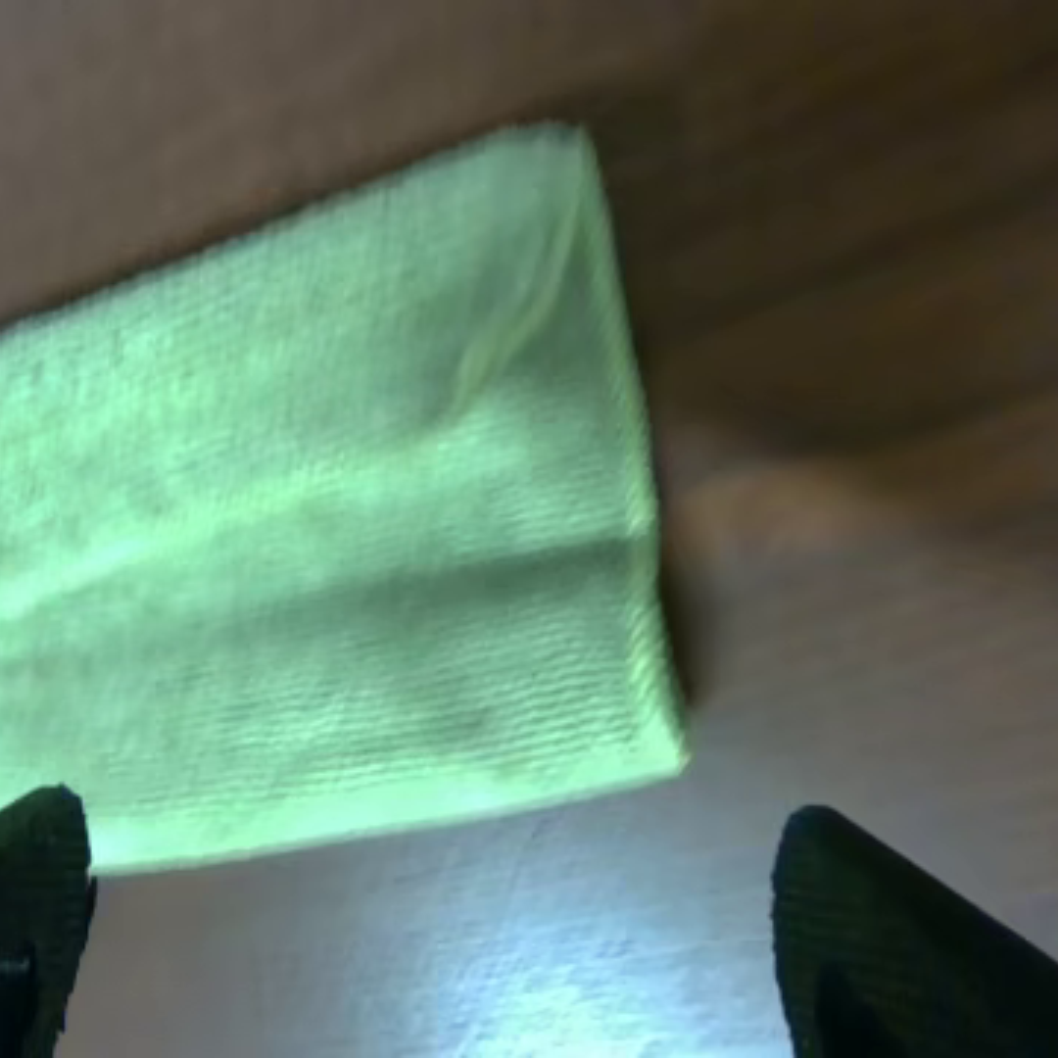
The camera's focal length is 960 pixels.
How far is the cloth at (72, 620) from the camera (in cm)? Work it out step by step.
Actual size: about 12.5 cm
Edge pixels: (21, 323), (116, 870)
Size in the image = sqrt((116 - 21)^2 + (870 - 323)^2) = 555 px
Depth = focal length * actual size / size in the image = 960 * 12.5 / 555 = 21.6 cm
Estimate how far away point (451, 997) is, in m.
0.187
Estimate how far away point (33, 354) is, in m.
0.208
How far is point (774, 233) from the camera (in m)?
0.163
